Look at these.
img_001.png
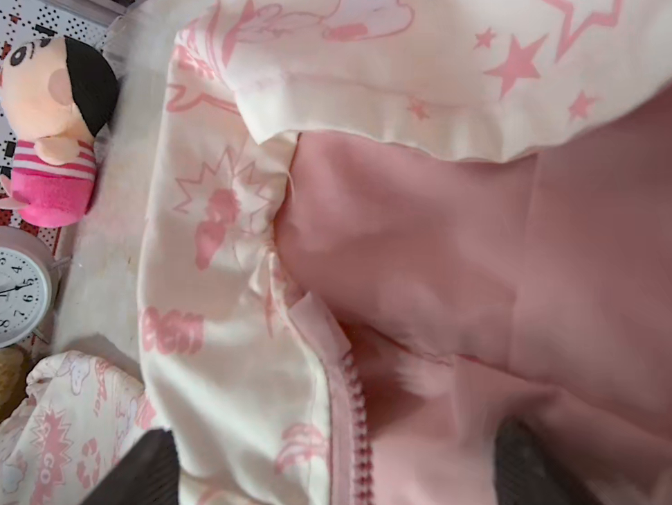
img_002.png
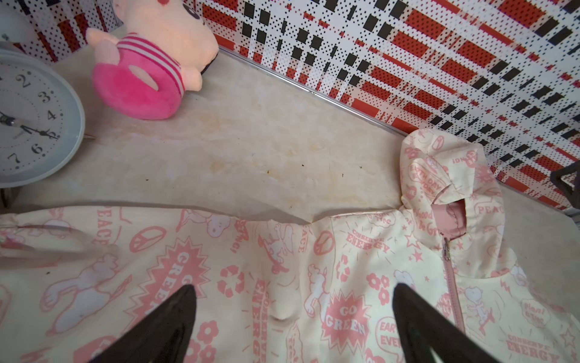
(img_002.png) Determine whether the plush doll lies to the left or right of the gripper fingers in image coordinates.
Left
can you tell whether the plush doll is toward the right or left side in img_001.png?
Left
